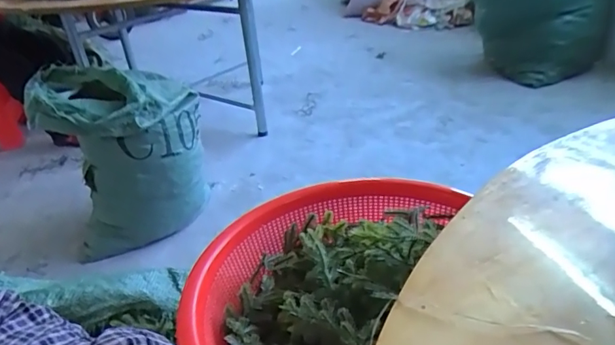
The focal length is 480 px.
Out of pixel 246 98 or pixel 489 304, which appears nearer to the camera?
pixel 489 304

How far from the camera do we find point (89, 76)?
1.377 m

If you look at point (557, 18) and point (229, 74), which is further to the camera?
point (229, 74)

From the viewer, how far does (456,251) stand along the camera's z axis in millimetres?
362

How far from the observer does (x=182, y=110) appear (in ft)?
4.554

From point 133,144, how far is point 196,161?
205 millimetres

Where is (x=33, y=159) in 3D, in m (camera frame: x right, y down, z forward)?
(-1.179, -0.058, 2.052)

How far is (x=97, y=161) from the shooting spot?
1.401 metres

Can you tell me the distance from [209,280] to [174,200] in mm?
919

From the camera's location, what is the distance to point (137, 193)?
1.430 meters

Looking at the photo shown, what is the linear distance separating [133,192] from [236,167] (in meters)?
0.596

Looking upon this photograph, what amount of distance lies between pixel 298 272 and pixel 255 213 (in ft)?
0.340

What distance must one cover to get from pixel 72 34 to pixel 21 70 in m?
0.268

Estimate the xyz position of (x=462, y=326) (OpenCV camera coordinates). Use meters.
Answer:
(0.098, 0.098, 0.302)

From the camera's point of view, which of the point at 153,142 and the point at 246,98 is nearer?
the point at 153,142

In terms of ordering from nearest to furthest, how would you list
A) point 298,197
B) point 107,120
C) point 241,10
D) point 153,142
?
point 298,197 → point 107,120 → point 153,142 → point 241,10

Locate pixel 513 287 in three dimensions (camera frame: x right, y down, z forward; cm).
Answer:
(14.2, 7.9, 32.8)

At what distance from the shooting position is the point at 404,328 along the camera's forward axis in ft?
1.017

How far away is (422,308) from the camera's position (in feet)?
1.048

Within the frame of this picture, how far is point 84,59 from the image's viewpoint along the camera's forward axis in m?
1.871

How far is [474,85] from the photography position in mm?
2235

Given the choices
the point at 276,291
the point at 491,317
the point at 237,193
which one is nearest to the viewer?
the point at 491,317

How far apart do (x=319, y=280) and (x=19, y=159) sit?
6.571 ft
